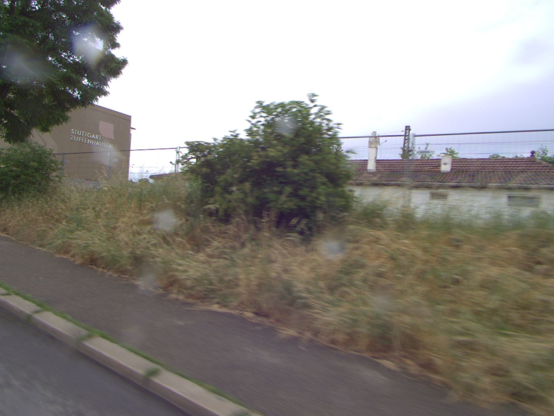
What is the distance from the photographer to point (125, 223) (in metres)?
7.67

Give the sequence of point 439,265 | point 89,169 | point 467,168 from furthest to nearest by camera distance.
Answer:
point 89,169
point 467,168
point 439,265

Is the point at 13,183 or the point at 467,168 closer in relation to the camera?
the point at 13,183

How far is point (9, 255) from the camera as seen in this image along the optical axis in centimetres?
629

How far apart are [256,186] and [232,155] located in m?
0.77

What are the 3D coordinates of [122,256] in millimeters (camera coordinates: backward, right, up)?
(-5926, -2701, -812)

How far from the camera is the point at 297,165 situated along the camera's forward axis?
6556 mm

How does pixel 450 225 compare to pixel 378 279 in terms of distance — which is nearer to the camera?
pixel 378 279

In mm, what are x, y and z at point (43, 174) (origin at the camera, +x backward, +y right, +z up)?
(-9967, -6880, 945)

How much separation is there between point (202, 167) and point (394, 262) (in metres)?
4.62

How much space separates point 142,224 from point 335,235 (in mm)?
4301

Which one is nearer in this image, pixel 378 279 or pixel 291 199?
pixel 378 279

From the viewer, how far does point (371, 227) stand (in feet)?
20.5

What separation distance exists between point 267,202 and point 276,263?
1848 millimetres

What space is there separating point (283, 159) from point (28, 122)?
17.4 meters

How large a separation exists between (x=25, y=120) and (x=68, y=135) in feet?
67.5

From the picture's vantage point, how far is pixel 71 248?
6767 millimetres

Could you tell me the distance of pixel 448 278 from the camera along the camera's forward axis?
175 inches

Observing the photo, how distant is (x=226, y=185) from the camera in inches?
279

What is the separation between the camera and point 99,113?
128 ft

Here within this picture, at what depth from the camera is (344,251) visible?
184 inches

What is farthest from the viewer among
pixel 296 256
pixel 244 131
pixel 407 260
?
pixel 244 131

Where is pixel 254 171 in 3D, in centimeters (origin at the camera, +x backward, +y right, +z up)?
(-675, -45, 70)
